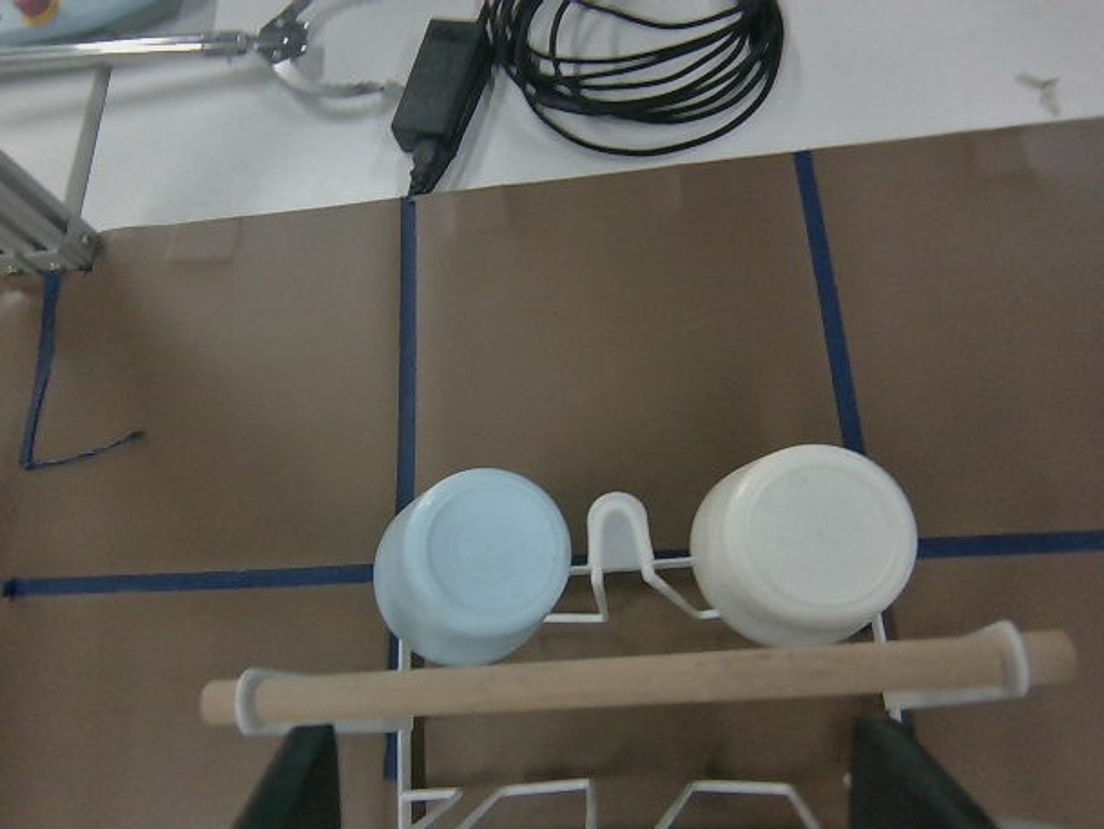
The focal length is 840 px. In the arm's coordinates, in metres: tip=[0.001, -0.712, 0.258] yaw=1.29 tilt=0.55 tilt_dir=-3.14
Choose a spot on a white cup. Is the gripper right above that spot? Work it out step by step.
White cup: pixel (803, 543)
Going straight down, the gripper lands at: (654, 778)
Error right in the picture ≈ 0.066 m
Error up in the picture ≈ 0.075 m
Picture right, in the arm's axes = (cos(yaw), sin(yaw)) = (cos(1.29), sin(1.29)) = (0.277, 0.961)
Picture up, in the arm's axes = (-sin(yaw), cos(yaw)) = (-0.961, 0.277)
Move = error right · picture right + error up · picture up = 0.066 · (0.277, 0.961) + 0.075 · (-0.961, 0.277) = (-0.054, 0.084) m
Goal = tip + move = (0.001, -0.712) + (-0.054, 0.084) = (-0.053, -0.628) m
Distance to move = √((-0.054)² + 0.084²) = 0.100 m
Lined up (within 0.02 m)? 0.100 ≥ 0.02, so no
